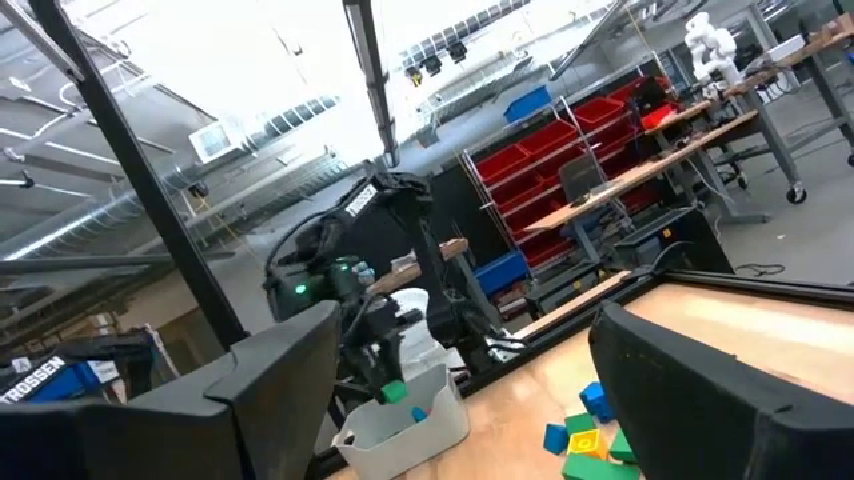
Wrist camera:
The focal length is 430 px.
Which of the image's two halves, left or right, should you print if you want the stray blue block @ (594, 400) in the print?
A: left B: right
B
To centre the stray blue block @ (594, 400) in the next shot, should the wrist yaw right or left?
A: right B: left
A
